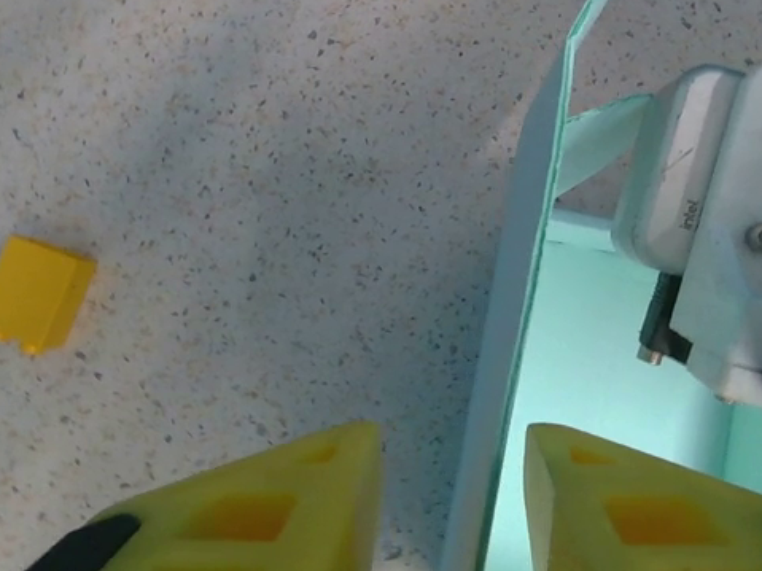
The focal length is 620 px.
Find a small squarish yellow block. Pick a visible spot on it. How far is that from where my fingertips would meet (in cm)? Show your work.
Where the fingertips would meet: at (452, 454), depth ≈ 9.3 cm
Small squarish yellow block: at (34, 295), depth ≈ 24.9 cm
Forward = object depth − fingertip depth = 24.9 − 9.3 = 15.6 cm
Right of the fingertips ≈ -16.7 cm
Down from the fingertips ≈ -0.6 cm
Distance = √(forward² + right² + down²) = √(15.6² + (-16.7)² + (-0.6)²) = 22.9 cm
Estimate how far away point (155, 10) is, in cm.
28.0
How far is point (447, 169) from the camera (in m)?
0.267
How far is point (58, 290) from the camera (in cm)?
24.9
